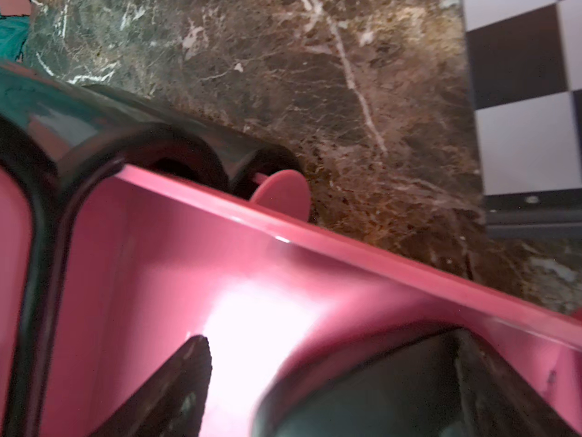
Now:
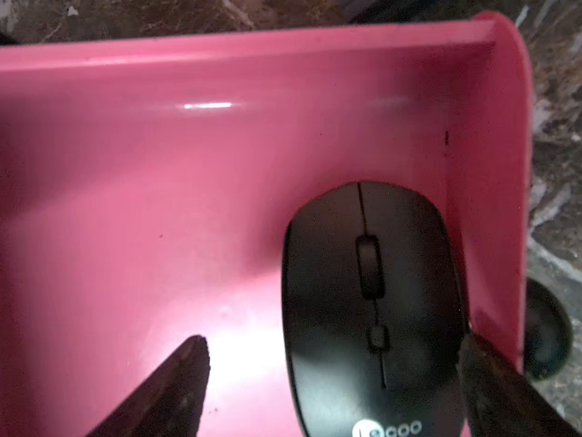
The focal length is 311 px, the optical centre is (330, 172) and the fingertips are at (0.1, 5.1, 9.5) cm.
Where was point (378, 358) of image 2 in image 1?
out of view
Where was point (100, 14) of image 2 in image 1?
[260, 80]
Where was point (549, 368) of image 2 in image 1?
out of view
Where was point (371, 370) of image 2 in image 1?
out of view
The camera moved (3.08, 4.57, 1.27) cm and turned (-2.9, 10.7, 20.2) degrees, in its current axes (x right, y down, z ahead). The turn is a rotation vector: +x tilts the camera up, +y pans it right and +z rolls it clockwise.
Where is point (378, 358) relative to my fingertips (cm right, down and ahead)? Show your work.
In image 1: out of view, so can't triangulate
Depth by eye ≈ 9.3 cm
Right of the camera ≈ 1.4 cm
Down from the camera ≈ 5.2 cm
From the fingertips = (right, down, depth) − fingertips = (1.4, 5.2, 9.3) − (0.1, 5.1, 9.5) = (1.3, 0.1, -0.2) cm
Between the fingers? yes
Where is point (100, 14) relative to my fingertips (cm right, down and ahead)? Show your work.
In image 1: (260, 80)
Lens distortion: small
Corrected for the turn = (260, 80) rotated by (2.9, -10.7, -20.2) degrees = (161, 99)
Disparity in y = 99 − 14 = 85 px
Pixels from centre = 99 − 172 = -73 px
Depth = (focal length × move down − pixels from centre × move ahead) / disparity = (311 × 4.57 − (-73) × 1.27) / 85 = (1421.27 − (-92.71)) / 85 = 1513.98 / 85 = 17.8 cm
Right of the camera ≈ -13.2 cm
Down from the camera ≈ -8.5 cm
From the fingertips = (right, down, depth) − fingertips = (-13.2, -8.5, 17.8) − (0.1, 5.1, 9.5) = (-13.3, -13.6, 8.3) cm
Between the fingers? no
